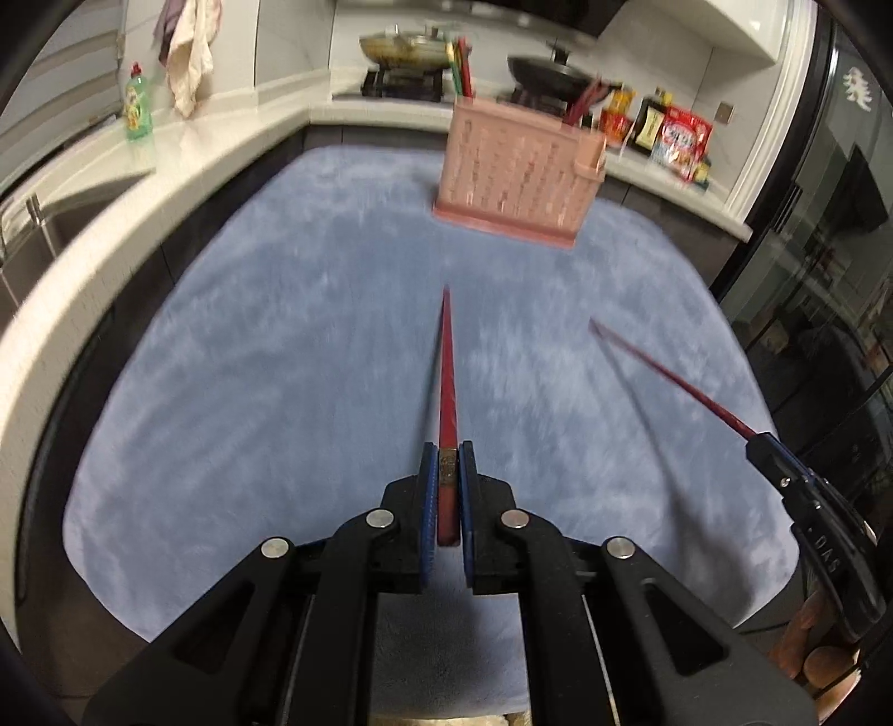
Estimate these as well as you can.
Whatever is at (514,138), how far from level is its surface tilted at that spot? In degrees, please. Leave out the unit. 88
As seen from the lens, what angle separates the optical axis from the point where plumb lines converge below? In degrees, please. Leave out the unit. 39
